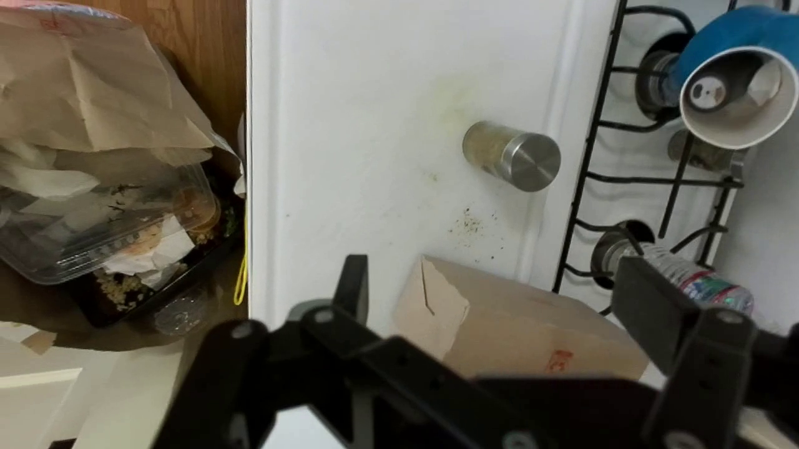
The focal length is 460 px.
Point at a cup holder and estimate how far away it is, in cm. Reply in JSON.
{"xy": [530, 317], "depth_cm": 37.1}
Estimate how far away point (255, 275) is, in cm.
40.8
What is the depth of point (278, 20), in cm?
34.7
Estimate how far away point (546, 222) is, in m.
0.53
